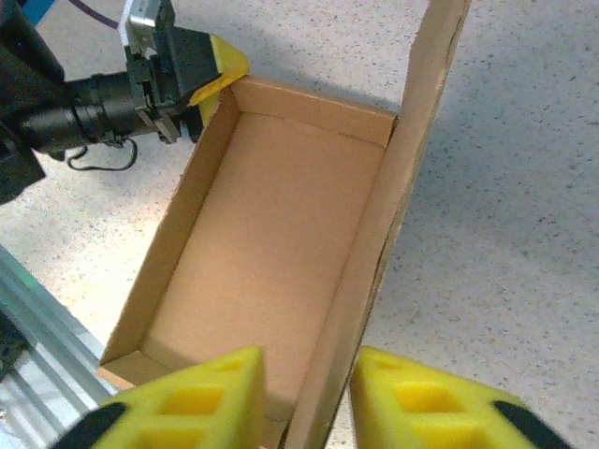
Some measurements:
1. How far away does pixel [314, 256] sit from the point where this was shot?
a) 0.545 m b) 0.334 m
b) 0.334 m
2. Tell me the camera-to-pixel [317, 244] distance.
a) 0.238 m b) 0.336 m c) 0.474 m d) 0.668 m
b) 0.336 m
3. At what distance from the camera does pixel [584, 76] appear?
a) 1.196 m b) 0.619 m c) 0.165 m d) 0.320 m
d) 0.320 m
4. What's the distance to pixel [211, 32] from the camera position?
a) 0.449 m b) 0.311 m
a) 0.449 m
